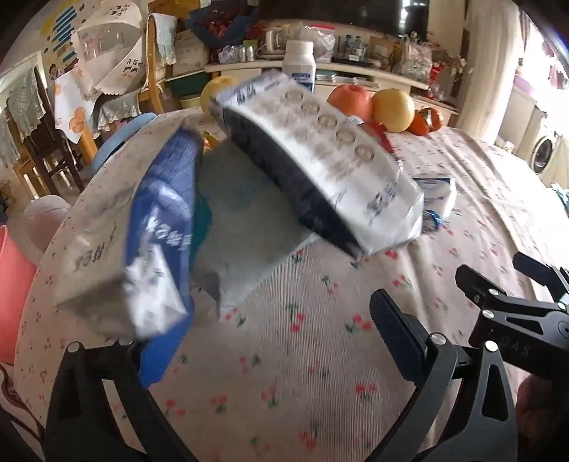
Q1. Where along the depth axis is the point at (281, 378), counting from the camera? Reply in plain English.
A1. Looks like 107 mm.

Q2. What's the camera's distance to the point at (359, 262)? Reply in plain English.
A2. 161 mm from the camera.

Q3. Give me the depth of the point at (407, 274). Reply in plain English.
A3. Around 151 mm.

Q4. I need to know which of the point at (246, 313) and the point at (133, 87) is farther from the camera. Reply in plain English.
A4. The point at (133, 87) is deeper.

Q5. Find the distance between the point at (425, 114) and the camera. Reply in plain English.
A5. Maybe 311 mm.

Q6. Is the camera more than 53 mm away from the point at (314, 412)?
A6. Yep

